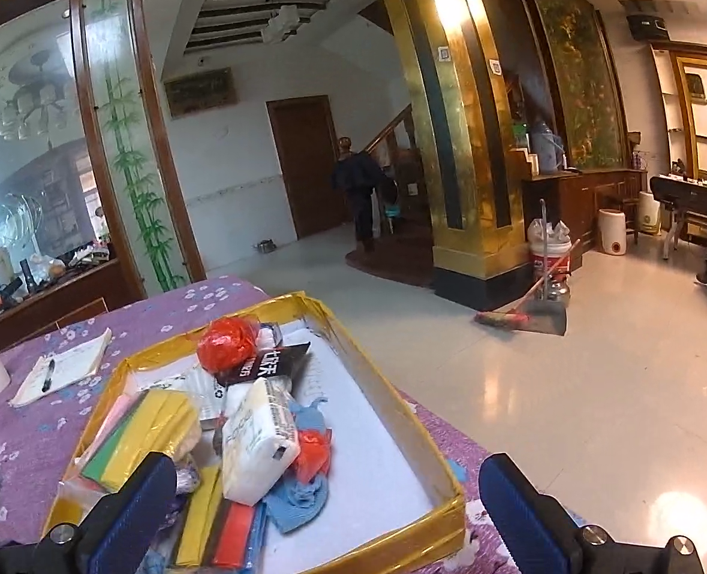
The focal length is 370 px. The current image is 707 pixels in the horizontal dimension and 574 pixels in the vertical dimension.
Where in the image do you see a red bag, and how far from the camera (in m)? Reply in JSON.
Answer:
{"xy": [225, 345], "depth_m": 0.262}

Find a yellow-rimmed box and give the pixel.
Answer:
(333, 558)

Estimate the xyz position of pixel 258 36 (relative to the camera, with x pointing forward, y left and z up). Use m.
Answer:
(3.738, 1.087, 3.222)

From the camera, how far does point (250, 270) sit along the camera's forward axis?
13.214 feet

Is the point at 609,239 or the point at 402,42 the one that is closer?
the point at 402,42

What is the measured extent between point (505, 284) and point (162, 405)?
86.34 inches

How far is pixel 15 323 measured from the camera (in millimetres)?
897

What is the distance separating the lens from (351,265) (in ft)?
11.282

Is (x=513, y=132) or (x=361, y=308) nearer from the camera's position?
(x=513, y=132)

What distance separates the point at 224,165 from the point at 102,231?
3571mm

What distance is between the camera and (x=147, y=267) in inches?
52.06

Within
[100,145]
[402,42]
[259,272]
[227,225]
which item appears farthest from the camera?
[227,225]

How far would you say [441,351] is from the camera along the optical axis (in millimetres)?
1775

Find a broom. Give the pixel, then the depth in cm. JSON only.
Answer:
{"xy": [519, 306], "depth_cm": 188.2}

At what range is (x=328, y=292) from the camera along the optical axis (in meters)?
2.907

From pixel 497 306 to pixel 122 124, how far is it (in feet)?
7.039

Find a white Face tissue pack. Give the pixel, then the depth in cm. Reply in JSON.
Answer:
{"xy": [255, 450], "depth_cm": 15.9}

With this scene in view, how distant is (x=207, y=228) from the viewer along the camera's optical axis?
4358 millimetres

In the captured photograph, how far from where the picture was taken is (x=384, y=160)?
3460 mm

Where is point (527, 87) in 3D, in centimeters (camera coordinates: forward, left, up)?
(239.6, -138.6, 164.8)

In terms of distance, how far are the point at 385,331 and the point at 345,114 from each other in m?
4.134
